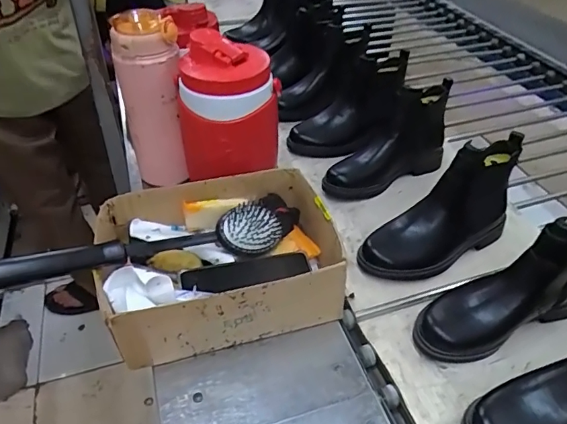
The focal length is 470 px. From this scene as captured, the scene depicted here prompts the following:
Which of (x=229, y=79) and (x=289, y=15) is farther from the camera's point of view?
(x=289, y=15)

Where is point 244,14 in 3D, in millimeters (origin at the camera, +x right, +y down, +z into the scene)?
(-110, -561, 1345)

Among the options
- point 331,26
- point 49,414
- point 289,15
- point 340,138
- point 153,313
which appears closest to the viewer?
point 153,313

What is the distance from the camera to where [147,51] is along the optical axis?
0.650 metres

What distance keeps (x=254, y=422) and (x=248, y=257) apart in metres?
0.194

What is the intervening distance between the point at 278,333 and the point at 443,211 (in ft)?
0.966

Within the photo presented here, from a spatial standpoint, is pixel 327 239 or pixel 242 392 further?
pixel 327 239

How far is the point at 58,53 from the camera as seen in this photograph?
1.047 metres

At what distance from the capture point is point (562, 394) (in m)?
0.491

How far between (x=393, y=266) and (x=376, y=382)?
160 millimetres

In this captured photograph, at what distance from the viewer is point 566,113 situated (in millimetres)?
1036

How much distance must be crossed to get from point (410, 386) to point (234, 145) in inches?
14.88

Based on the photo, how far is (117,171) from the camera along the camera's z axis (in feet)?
3.432

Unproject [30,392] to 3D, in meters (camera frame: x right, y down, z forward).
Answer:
(-0.693, 0.496, 1.299)

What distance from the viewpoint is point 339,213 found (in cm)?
78.3

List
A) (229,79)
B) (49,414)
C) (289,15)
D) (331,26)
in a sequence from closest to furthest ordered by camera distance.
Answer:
(229,79)
(331,26)
(289,15)
(49,414)

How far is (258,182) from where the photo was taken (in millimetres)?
651

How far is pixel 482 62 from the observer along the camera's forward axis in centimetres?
121.4

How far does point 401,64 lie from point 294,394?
63.5 centimetres

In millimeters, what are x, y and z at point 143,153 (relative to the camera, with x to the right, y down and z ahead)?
(-231, -97, 782)

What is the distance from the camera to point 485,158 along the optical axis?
2.116 feet

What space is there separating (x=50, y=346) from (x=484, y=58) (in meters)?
1.449
